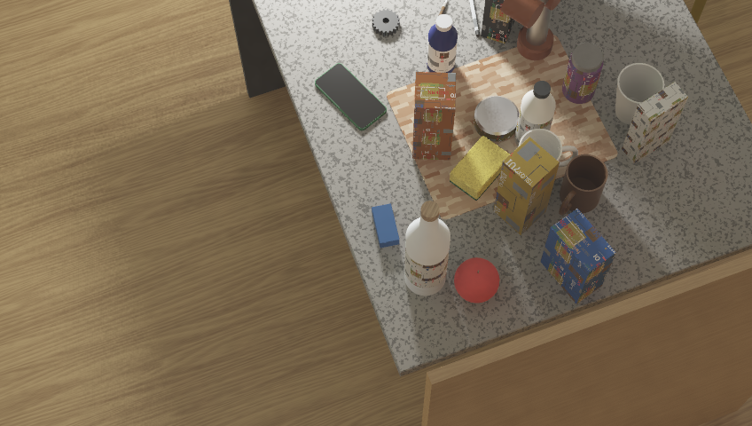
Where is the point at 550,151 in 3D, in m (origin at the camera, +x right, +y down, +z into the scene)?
(0.323, -0.114, 2.403)

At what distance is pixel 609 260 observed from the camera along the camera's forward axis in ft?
7.274

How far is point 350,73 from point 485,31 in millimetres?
277

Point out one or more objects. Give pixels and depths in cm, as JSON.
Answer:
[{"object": "box", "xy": [434, 115], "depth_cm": 228.9}, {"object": "bottle", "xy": [426, 251], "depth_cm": 216.4}]

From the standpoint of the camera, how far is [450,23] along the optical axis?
7.835 ft

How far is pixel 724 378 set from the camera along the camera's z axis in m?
2.661

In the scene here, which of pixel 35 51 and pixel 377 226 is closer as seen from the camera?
pixel 377 226

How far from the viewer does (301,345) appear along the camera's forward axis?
3170mm

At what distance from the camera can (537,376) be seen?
6.757ft

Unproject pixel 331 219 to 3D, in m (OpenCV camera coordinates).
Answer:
(-0.114, 0.017, 3.304)

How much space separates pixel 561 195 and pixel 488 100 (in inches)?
9.10

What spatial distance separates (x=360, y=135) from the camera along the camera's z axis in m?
2.476

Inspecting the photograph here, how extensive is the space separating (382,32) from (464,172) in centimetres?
35.6

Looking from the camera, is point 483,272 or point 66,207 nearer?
point 483,272

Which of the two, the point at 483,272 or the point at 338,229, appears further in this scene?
the point at 338,229

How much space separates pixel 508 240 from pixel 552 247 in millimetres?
132

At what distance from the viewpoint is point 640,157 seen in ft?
7.994

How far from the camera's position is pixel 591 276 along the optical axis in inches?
87.54
